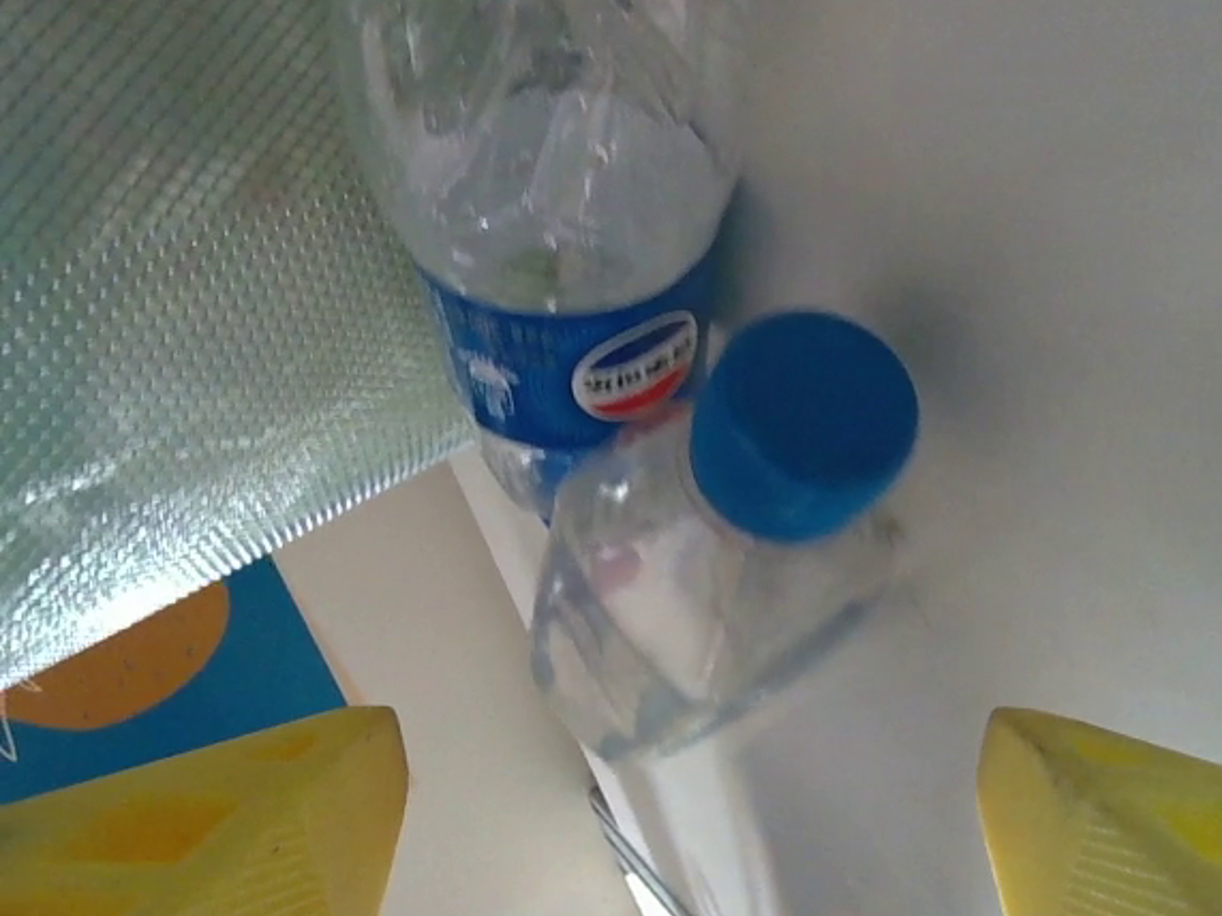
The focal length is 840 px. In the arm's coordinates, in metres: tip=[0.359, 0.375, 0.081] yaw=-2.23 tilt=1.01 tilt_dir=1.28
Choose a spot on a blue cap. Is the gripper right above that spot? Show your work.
Blue cap: pixel (805, 411)
Where the gripper would land: (1076, 506)
Error right in the image ≈ -0.024 m
Error up in the image ≈ 0.015 m
Image right, in the arm's axes = (cos(yaw), sin(yaw)) = (cos(-2.23), sin(-2.23)) = (-0.612, -0.790)
Image up, in the arm's axes = (-sin(yaw), cos(yaw)) = (0.790, -0.612)
Move = error right * image right + error up * image up = -0.024 * (-0.612, -0.790) + 0.015 * (0.790, -0.612) = (0.027, 0.010) m
Goal = tip + move = (0.359, 0.375) + (0.027, 0.010) = (0.386, 0.385) m
Length of the move = sqrt(0.027^2 + 0.010^2) = 0.029 m
Lined up (within 0.02 m)? 0.029 >= 0.02, so no
